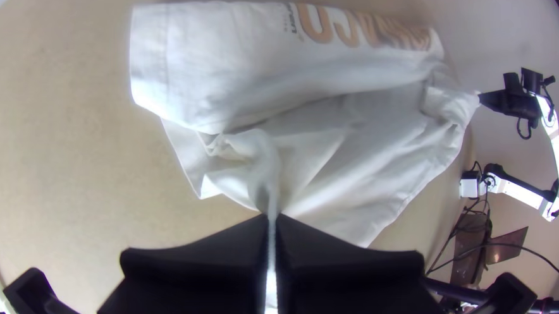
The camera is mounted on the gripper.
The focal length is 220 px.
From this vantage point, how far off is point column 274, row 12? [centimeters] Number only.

19.4

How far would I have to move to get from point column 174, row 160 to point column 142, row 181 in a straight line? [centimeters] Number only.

3.2

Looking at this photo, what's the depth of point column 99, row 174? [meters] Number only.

0.130

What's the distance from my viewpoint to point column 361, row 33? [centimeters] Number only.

26.0

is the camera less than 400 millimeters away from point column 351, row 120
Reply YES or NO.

YES

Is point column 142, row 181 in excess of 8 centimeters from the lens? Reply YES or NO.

YES

